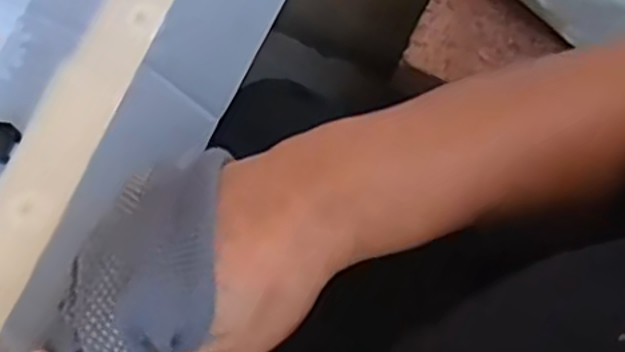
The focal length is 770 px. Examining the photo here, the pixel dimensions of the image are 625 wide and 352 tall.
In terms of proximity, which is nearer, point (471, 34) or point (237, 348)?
point (237, 348)

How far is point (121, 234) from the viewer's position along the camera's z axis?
0.288m

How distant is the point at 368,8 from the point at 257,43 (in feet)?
1.550

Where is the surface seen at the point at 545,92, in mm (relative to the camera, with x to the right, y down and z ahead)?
(98, -36, 346)

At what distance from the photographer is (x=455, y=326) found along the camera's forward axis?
299 millimetres

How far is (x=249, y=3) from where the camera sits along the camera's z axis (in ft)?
1.441

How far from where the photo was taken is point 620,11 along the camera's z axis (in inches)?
20.52

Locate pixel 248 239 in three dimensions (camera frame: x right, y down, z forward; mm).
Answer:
(-24, 24, 288)

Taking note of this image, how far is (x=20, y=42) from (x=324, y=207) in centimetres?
20.6

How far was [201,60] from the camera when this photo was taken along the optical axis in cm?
42.3

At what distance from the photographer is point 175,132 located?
414 millimetres

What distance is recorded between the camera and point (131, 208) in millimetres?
298

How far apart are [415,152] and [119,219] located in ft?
0.402

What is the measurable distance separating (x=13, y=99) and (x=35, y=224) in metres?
0.069

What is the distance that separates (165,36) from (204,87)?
35 millimetres

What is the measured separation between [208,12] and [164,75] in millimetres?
45

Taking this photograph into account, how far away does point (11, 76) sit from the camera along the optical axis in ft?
1.276

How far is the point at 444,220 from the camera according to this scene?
317 millimetres

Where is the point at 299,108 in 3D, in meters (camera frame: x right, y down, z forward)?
(-0.010, -0.045, 0.516)

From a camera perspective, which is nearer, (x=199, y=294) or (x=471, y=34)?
(x=199, y=294)
